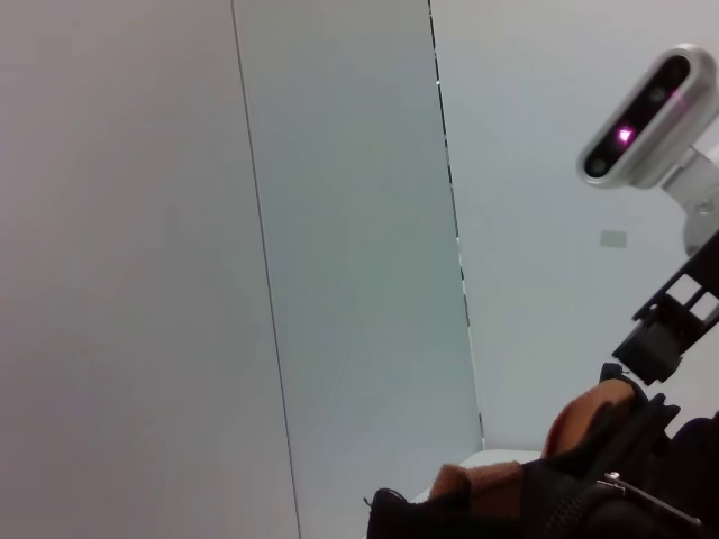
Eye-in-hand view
lens-to-point (529, 238) distance: 90.6 centimeters
lens-to-point (408, 356) distance: 83.4 centimeters
lens-to-point (453, 90) distance: 93.3 centimeters
lens-to-point (461, 310) distance: 95.2 centimeters
lens-to-point (463, 191) distance: 94.5 centimeters
lens-to-point (578, 332) distance: 88.9 centimeters
